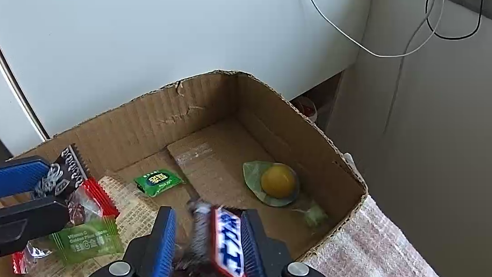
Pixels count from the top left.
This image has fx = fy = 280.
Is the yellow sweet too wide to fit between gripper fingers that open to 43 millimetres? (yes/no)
No
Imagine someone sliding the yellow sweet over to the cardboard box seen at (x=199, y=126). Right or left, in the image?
Left
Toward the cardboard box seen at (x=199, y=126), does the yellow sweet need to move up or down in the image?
Up
